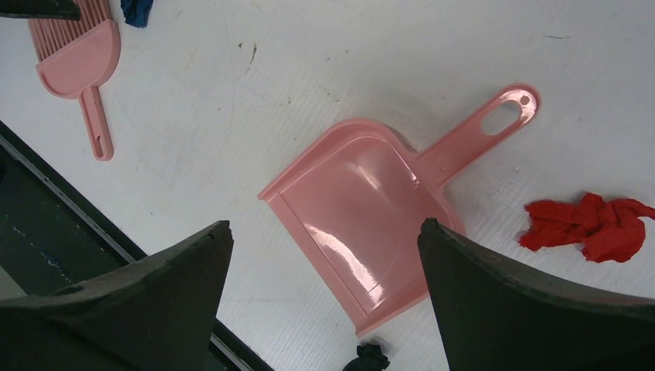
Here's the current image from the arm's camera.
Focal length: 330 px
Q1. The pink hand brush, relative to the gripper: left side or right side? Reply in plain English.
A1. Left, judging by the image.

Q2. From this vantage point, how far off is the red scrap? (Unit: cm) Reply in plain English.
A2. I'd say 20.2 cm.

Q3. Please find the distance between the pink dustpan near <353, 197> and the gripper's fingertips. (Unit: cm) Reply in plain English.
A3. I'd put it at 12.3 cm.

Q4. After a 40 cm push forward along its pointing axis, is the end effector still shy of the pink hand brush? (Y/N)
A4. N.

